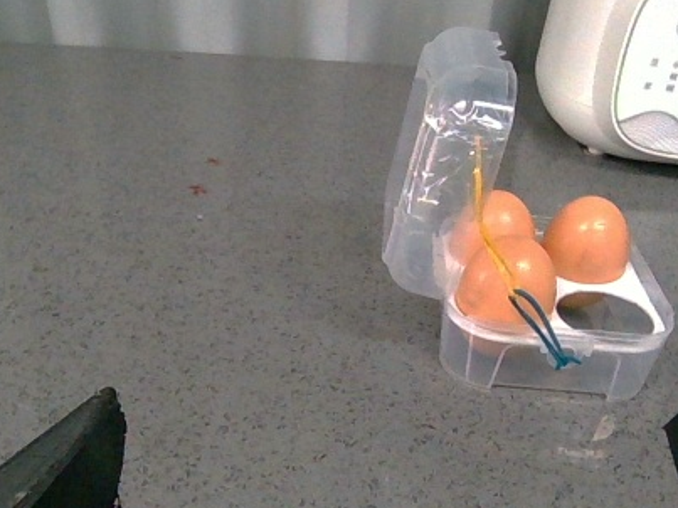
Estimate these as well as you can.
Guess how far the point at x=359, y=354 is from the lens.
[A] 31.2 cm [B] 65.3 cm [C] 136.8 cm
[A]
What is the depth value of the point at x=236, y=54?
[A] 77.1 cm [B] 327.2 cm [C] 124.9 cm [D] 202.1 cm
[A]
Along the viewing direction, how far away is the point at x=29, y=89?
[A] 42.3 cm [B] 63.1 cm [C] 28.4 cm
[B]
